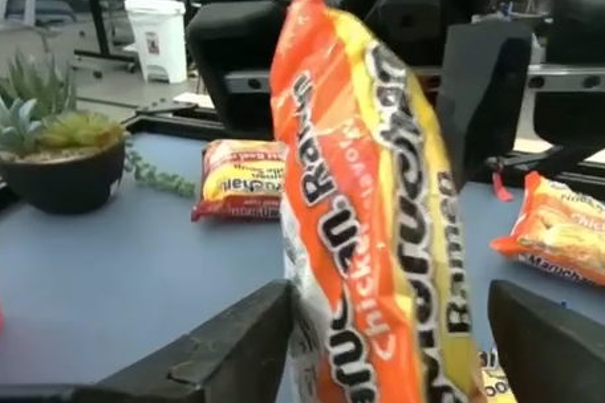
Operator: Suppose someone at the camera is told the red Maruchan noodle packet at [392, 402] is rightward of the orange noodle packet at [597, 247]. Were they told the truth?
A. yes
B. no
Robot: B. no
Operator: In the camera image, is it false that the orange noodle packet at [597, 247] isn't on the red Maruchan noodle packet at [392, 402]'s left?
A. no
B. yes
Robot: A. no
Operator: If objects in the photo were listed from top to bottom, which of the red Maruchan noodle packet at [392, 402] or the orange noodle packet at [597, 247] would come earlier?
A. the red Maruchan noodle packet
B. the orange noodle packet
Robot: B. the orange noodle packet
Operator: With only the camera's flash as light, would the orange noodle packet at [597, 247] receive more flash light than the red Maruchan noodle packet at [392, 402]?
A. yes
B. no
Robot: B. no
